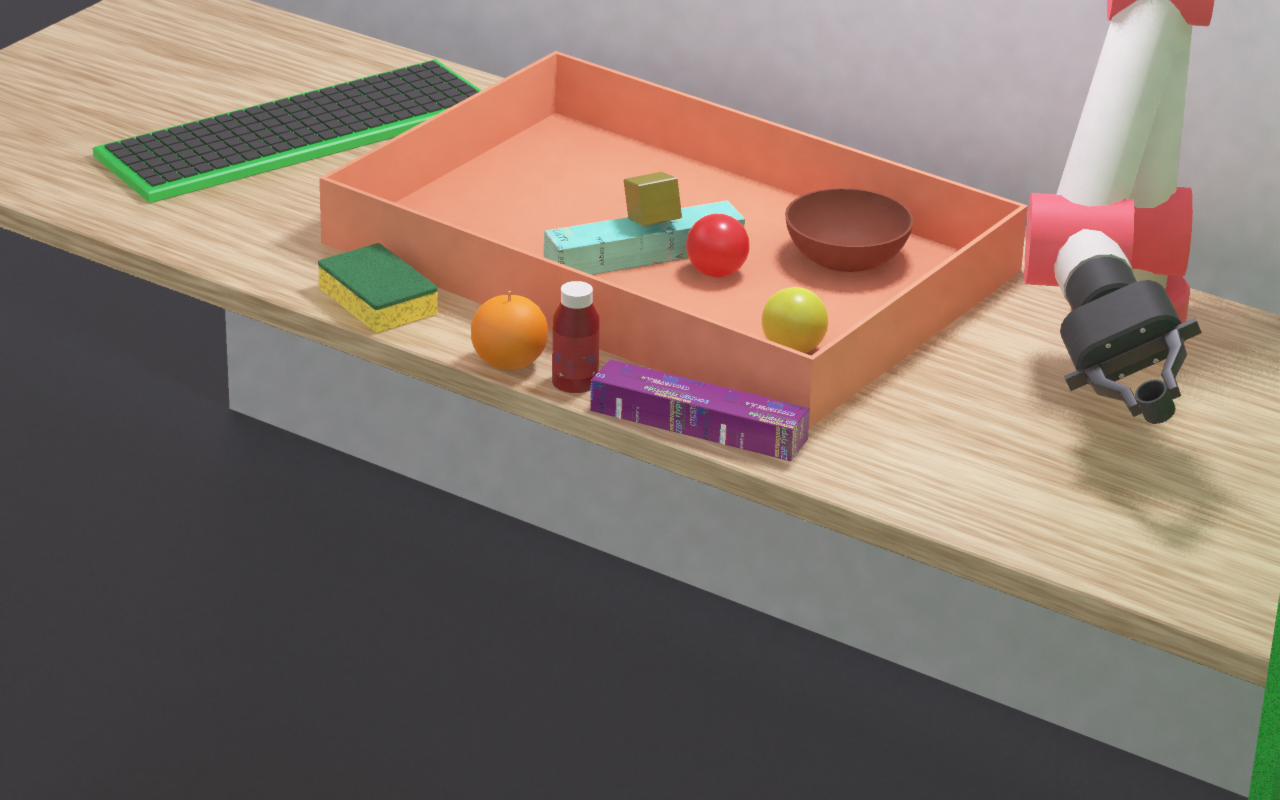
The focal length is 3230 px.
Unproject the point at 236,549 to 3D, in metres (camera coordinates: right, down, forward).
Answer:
(-0.506, 0.188, 4.046)

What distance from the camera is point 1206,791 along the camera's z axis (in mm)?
3668

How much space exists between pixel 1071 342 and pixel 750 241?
484mm

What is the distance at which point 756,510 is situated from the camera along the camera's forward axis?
389.1cm

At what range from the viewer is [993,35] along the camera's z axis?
342.0 cm

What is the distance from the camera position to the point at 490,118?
349.8 cm

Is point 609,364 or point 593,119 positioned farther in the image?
point 593,119

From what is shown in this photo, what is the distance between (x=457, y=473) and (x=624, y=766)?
61.1 centimetres

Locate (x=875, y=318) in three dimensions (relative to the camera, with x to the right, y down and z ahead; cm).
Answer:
(22.4, -7.8, 307.2)

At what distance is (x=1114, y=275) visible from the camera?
2994 millimetres

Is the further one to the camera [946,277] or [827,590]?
[827,590]

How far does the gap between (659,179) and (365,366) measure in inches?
38.79

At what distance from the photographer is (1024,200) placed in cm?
348.7

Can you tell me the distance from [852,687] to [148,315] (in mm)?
1281

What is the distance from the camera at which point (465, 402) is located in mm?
4088

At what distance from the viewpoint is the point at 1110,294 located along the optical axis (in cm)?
298.1

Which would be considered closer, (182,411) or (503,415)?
(503,415)
